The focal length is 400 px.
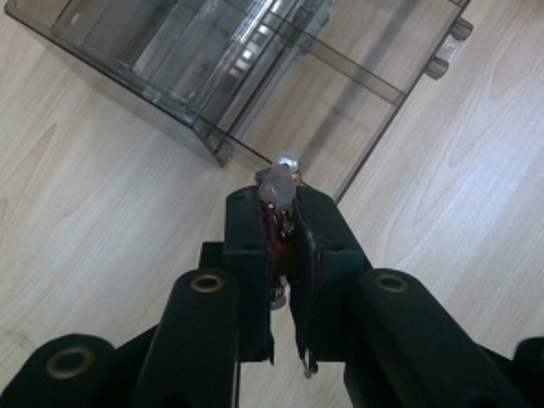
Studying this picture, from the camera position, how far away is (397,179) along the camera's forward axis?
300 mm

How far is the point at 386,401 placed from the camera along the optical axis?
6.5 cm

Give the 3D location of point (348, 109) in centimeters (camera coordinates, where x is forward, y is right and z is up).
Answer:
(30.7, 5.7, 7.1)

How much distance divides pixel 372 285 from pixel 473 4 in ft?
1.038

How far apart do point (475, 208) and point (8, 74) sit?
0.381 metres

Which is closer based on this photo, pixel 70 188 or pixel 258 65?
pixel 258 65

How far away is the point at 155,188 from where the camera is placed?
0.995 ft

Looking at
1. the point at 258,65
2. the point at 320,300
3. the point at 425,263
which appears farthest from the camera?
the point at 425,263

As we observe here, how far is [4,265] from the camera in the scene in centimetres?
30.1

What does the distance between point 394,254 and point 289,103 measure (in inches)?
5.35

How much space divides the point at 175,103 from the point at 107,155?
131mm

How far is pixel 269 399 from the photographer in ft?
0.945

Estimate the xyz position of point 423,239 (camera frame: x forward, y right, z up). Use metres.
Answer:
(0.296, 0.108, -0.026)

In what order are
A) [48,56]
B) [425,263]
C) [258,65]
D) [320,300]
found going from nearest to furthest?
1. [320,300]
2. [258,65]
3. [425,263]
4. [48,56]

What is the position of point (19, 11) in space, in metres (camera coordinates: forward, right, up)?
(0.213, -0.142, 0.108)

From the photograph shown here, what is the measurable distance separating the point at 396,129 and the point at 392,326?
26.1 centimetres

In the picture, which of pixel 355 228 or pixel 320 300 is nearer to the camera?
pixel 320 300

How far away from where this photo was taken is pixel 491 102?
303mm

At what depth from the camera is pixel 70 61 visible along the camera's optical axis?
22.4 centimetres

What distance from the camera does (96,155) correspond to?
0.307 meters

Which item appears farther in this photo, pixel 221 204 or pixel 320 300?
pixel 221 204

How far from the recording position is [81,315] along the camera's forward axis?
297 millimetres

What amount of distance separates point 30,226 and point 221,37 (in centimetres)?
21.4
